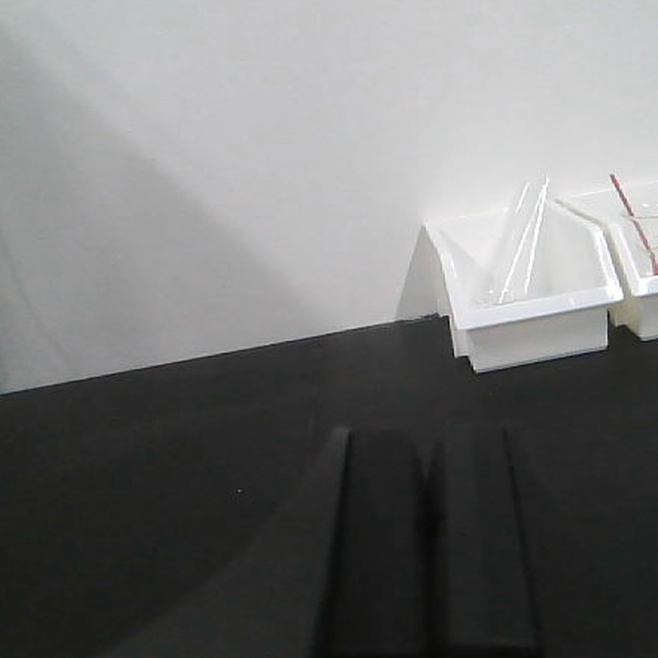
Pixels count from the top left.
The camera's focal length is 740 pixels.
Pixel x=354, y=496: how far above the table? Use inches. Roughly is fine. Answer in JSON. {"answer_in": 9}
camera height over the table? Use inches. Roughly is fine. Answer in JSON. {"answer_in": 11}
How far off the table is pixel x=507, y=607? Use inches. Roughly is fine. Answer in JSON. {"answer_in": 9}
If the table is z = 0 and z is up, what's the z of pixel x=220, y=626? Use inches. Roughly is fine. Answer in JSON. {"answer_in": 9}
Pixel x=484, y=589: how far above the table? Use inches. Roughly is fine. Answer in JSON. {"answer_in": 9}
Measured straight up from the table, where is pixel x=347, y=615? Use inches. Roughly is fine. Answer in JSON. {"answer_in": 9}
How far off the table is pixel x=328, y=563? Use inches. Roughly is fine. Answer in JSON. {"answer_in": 9}
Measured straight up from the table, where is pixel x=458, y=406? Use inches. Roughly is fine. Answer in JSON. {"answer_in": 0}
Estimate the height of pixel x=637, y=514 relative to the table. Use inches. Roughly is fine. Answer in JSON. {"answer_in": 0}
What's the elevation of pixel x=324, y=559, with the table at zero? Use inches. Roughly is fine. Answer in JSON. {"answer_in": 9}
